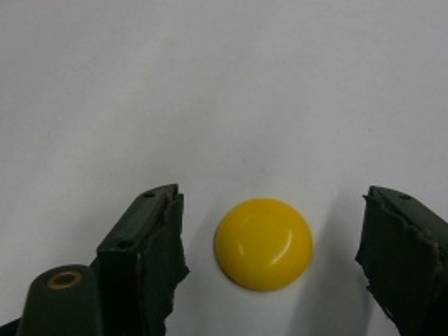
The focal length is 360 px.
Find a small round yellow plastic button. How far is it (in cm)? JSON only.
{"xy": [263, 244], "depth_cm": 10.8}
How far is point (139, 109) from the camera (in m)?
0.14
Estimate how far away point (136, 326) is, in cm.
6.8
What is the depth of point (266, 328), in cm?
10.4
